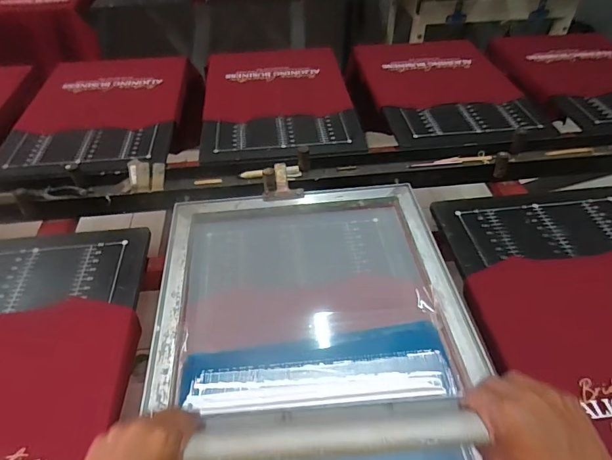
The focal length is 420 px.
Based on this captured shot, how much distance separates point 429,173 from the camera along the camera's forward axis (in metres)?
0.882

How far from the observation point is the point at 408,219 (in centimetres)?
77.0

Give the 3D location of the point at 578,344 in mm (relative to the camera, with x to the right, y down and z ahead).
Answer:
(403, 168, 615)

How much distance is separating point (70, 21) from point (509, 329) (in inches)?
72.69

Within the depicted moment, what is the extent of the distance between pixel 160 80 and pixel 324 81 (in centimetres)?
47.2

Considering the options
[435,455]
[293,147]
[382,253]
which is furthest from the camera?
[293,147]

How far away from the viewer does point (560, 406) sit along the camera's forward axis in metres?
0.336

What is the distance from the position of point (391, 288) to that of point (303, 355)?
18.1 centimetres

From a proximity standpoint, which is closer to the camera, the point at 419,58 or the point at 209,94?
the point at 209,94

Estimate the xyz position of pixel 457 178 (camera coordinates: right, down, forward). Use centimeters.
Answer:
(32.0, -10.9, 87.9)

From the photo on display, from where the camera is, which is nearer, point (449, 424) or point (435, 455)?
point (449, 424)

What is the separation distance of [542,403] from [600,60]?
1.249 metres

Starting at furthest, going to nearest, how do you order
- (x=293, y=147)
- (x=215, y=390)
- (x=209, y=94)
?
(x=209, y=94)
(x=293, y=147)
(x=215, y=390)

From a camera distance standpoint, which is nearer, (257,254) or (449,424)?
(449,424)

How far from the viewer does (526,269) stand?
2.276 ft

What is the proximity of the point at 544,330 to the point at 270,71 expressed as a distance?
979 millimetres

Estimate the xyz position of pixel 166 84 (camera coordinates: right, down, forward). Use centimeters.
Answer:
(-40.0, -41.7, 119.1)

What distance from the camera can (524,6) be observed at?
181.9cm

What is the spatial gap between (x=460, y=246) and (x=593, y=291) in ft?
0.701

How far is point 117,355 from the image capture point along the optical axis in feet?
1.989

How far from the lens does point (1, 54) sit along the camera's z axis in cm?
169.3

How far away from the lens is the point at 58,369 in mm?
592

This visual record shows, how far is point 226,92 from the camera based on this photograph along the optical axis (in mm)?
1147
